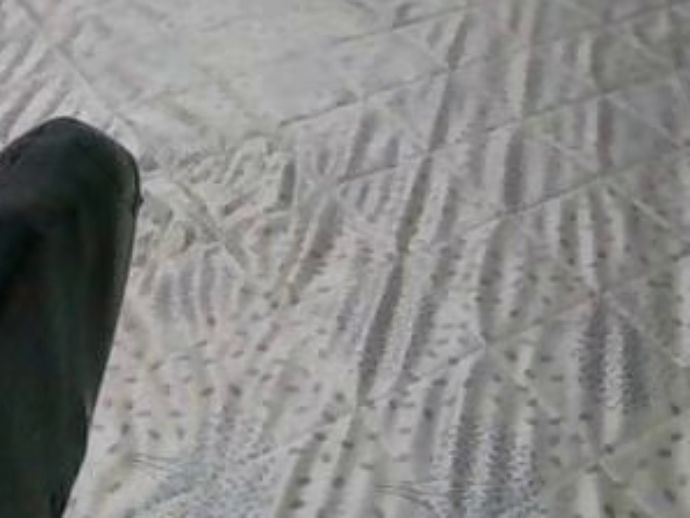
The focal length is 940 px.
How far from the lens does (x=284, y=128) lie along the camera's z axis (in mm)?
756

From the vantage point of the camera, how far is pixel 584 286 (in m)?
0.622

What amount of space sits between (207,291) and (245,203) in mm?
90

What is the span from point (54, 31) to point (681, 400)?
0.638 m

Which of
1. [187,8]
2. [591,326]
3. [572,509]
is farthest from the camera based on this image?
[187,8]

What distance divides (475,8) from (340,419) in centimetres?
49.8

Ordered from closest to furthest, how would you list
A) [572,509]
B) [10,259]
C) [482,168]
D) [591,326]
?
[10,259] < [572,509] < [591,326] < [482,168]

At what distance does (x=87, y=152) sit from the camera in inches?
3.58

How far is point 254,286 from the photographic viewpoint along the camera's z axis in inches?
24.69

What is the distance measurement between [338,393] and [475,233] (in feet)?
0.547

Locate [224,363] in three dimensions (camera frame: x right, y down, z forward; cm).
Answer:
(-7.2, 6.1, 58.0)

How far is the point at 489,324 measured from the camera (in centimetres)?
59.9

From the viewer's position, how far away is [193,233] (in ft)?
2.189

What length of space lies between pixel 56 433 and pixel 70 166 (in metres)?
0.023

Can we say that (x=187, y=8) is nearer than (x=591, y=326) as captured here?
No

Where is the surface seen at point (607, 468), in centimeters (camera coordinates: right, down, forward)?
(14.1, 11.1, 52.3)

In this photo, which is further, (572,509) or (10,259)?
(572,509)

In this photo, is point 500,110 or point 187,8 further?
point 187,8

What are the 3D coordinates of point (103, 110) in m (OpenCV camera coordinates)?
(-0.200, -0.124, 0.781)

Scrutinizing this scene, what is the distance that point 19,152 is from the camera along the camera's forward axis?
0.089 m

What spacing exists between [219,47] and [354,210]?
25.9 centimetres

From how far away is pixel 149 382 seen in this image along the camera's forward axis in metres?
0.571

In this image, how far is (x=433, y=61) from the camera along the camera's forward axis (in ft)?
2.712
